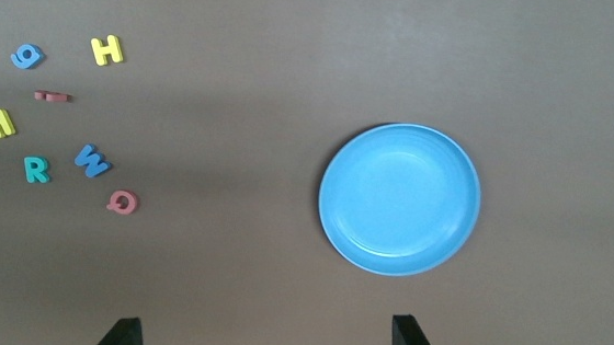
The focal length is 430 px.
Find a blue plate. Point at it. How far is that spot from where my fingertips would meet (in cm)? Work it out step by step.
Where the fingertips would meet: at (268, 321), depth ≈ 16.4 cm
Blue plate: at (399, 197), depth ≈ 54.3 cm
Ahead = object depth - fingertip depth = 54.3 - 16.4 = 37.9 cm
Right of the fingertips ≈ 14.3 cm
Down from the fingertips ≈ -2.1 cm
Total distance = sqrt(ahead^2 + right^2 + down^2) = sqrt(37.9^2 + 14.3^2 + (-2.1)^2) = 40.6 cm
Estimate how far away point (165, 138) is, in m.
0.536
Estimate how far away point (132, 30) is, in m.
0.507
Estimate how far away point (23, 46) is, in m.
0.509
